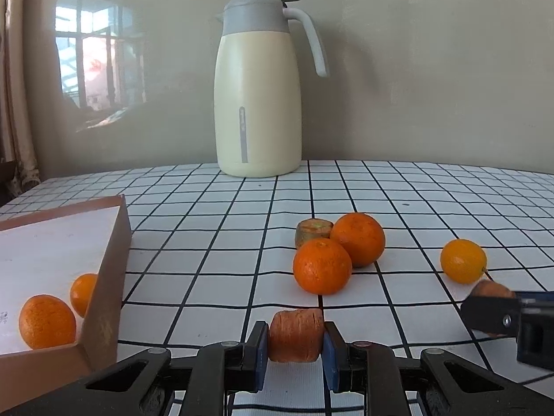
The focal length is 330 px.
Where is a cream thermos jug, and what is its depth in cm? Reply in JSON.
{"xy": [258, 90], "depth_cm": 41.2}
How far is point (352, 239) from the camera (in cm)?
23.8
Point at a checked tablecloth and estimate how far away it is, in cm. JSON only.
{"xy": [428, 210], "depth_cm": 35.9}
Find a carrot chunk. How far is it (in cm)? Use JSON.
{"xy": [296, 335], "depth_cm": 13.5}
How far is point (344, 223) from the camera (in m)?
0.245
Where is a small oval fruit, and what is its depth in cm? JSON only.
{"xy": [464, 261], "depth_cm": 22.1}
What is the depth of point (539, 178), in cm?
50.7
